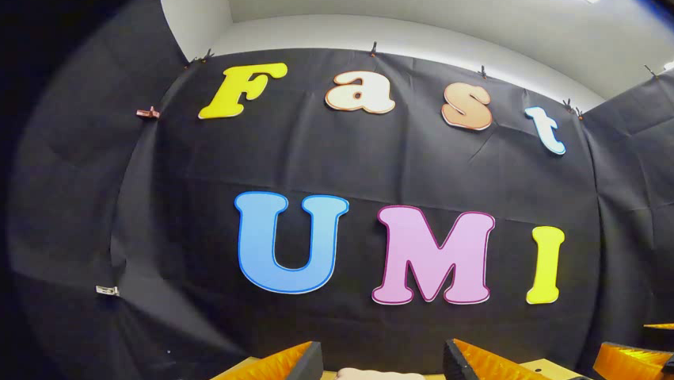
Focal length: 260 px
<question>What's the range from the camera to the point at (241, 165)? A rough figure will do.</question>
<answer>approximately 79 cm</answer>
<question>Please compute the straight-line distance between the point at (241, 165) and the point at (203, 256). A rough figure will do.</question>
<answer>approximately 35 cm</answer>
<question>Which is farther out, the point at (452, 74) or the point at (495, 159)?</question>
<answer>the point at (452, 74)</answer>
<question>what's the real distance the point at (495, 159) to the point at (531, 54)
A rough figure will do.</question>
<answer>approximately 300 cm</answer>
